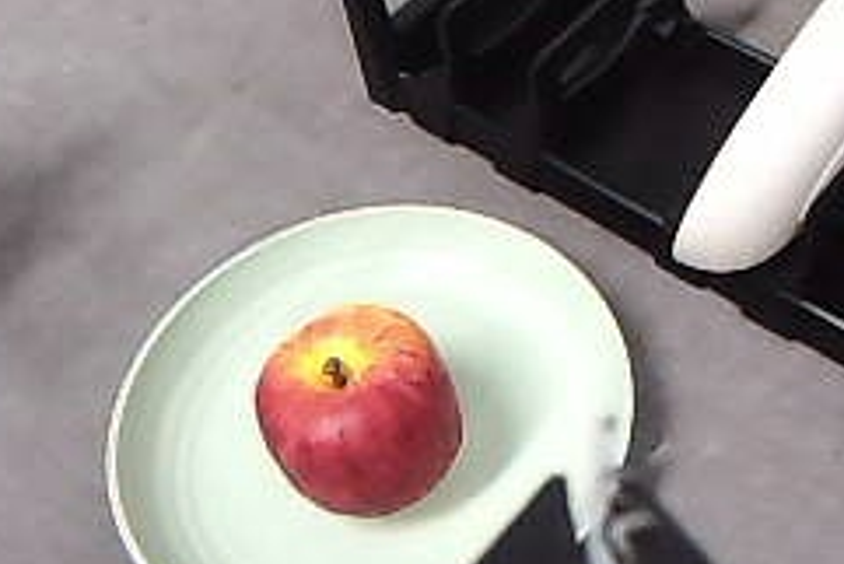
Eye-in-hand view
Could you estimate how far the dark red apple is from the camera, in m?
0.547

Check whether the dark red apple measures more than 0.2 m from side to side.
No.

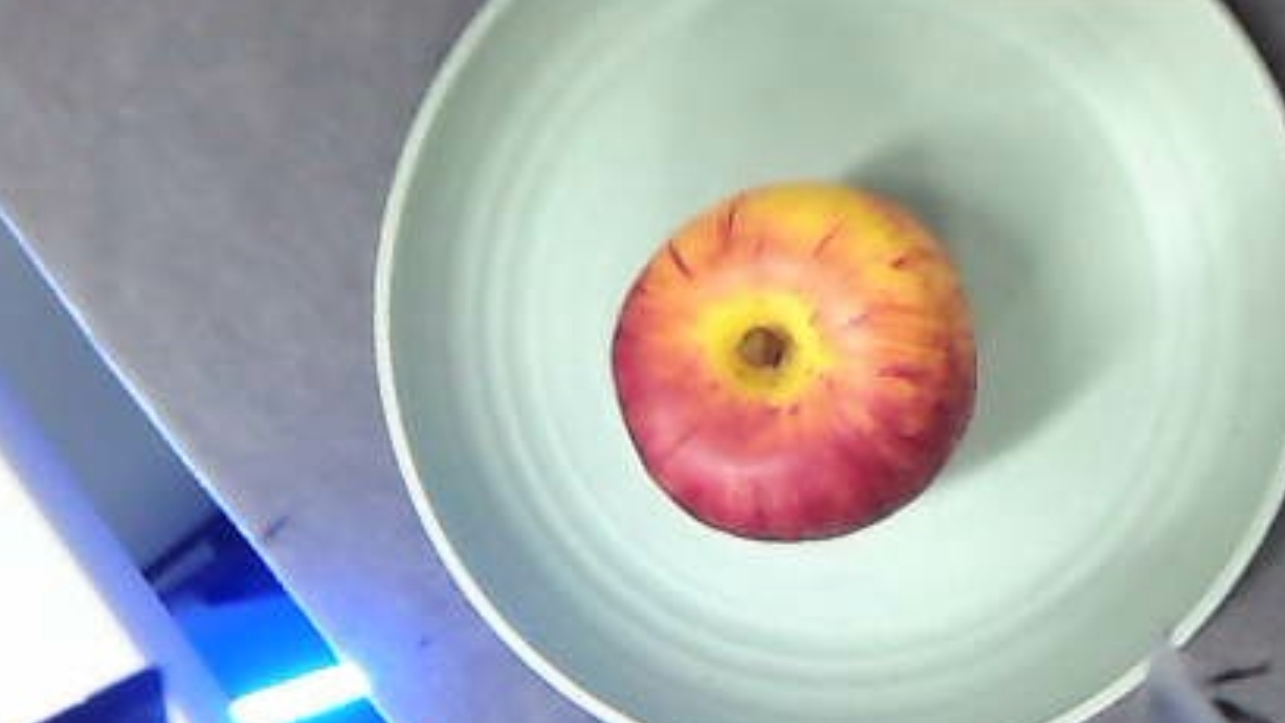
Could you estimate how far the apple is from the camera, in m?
0.257

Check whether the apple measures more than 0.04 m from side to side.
Yes.

